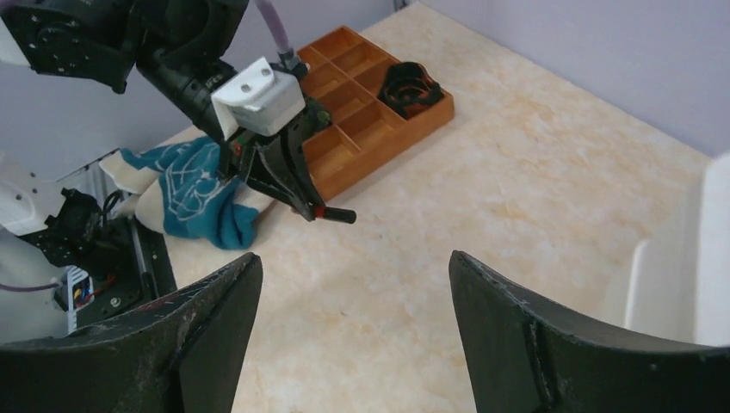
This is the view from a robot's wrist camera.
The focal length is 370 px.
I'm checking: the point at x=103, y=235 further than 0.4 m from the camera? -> Yes
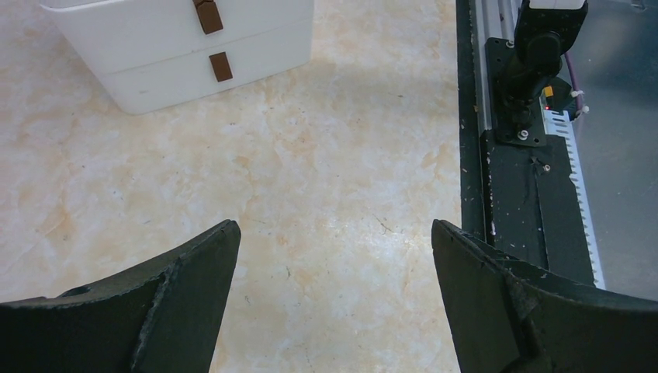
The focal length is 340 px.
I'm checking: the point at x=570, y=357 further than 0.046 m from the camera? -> Yes
